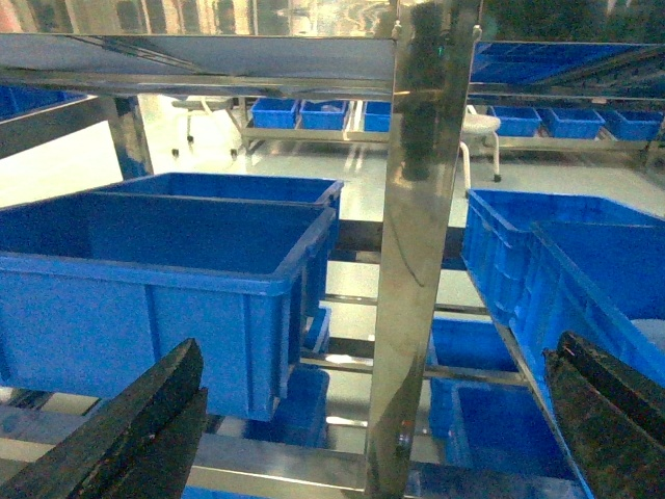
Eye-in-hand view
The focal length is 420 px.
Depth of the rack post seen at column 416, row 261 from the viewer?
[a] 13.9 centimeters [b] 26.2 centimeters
[b]
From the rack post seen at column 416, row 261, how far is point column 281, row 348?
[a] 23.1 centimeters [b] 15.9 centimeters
[a]
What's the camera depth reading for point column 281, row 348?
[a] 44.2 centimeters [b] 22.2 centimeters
[a]
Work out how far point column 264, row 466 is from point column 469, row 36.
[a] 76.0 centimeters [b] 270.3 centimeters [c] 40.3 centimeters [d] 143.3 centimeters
[c]
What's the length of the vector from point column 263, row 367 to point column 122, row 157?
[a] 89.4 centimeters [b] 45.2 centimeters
[a]
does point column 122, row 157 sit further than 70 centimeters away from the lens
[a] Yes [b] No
[a]
